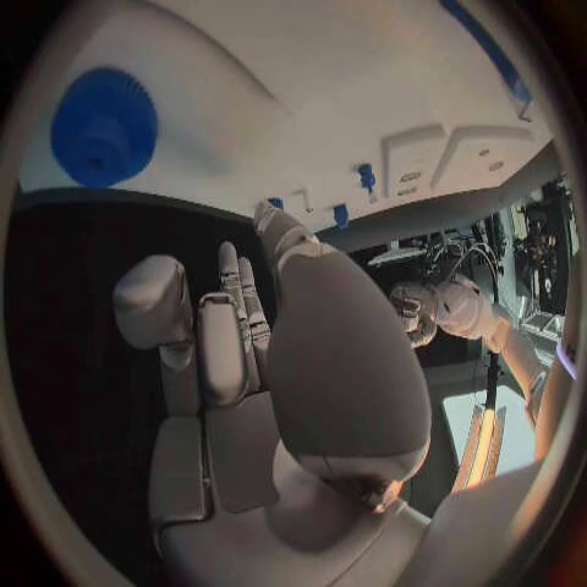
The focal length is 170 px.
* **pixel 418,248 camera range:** 1.235 meters.
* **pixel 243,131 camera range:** 0.078 meters.
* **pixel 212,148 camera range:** 0.083 meters.
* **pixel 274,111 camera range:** 0.069 meters.
